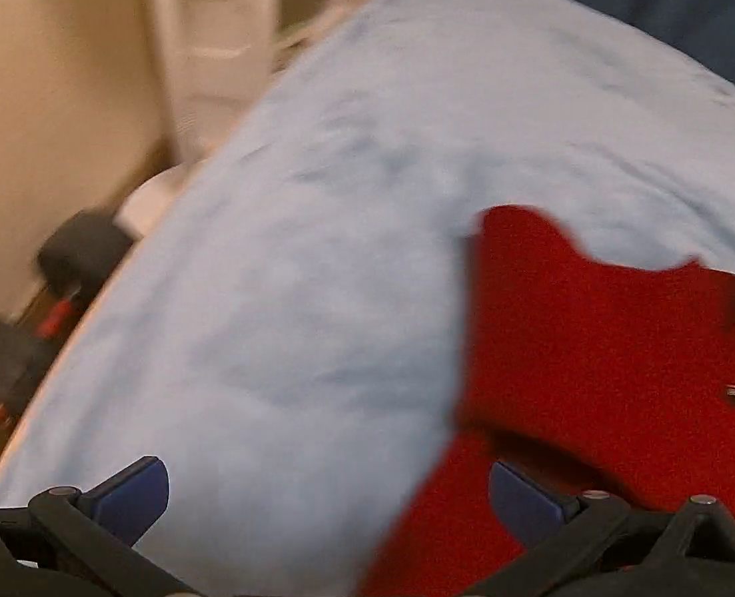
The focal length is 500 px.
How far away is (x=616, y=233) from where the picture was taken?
43.8 cm

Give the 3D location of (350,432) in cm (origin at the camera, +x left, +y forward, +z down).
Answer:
(0.9, 28.2, 7.8)

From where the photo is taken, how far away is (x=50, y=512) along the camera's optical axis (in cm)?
7.4

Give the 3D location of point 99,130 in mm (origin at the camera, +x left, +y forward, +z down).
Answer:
(484, 784, -321)

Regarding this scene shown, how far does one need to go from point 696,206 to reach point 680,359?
298mm

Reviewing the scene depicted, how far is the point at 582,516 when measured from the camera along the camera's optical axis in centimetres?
8.5

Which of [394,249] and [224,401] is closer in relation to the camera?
[224,401]

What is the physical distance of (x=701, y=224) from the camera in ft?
1.594

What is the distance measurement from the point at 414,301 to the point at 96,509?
27.8 centimetres

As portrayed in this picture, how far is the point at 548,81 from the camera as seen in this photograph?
24.53 inches

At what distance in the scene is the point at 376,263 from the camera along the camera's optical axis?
362mm

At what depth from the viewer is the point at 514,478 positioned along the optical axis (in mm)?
120

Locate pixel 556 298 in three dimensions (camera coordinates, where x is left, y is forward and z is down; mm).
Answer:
(-124, 310, -1)

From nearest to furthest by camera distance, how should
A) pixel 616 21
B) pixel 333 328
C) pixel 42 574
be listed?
pixel 42 574 → pixel 333 328 → pixel 616 21

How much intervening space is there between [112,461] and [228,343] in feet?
0.343

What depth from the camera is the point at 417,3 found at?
0.733m

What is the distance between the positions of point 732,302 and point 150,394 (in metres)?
0.481

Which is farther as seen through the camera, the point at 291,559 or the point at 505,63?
the point at 505,63

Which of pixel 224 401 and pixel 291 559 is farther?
pixel 224 401

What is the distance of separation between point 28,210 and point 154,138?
0.366 m

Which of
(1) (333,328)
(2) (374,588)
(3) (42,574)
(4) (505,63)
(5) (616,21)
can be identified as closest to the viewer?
(3) (42,574)

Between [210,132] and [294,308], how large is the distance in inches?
31.26

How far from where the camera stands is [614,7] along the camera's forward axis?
0.919m
